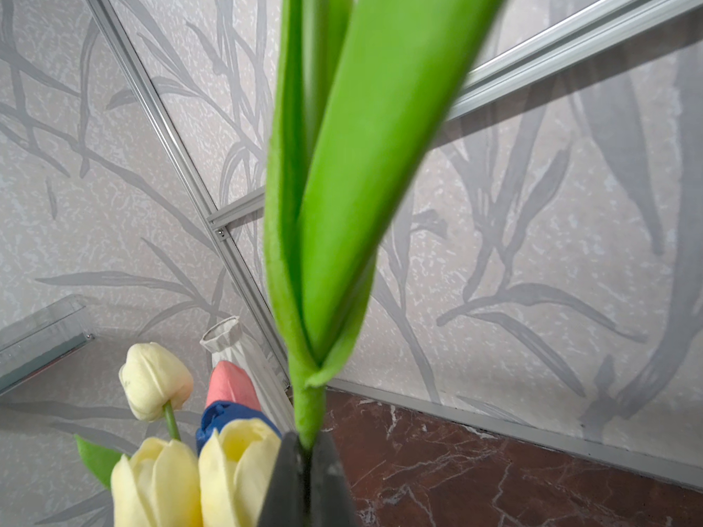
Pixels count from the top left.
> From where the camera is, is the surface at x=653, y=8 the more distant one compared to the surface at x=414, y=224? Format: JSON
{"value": false}
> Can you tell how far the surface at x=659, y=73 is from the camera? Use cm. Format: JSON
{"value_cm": 28.2}
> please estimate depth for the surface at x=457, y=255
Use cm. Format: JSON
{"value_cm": 45.6}
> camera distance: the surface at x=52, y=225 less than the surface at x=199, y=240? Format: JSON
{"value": true}
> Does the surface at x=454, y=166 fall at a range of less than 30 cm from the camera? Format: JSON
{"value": false}
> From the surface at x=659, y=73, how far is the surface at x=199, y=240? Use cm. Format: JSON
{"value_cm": 74.2}
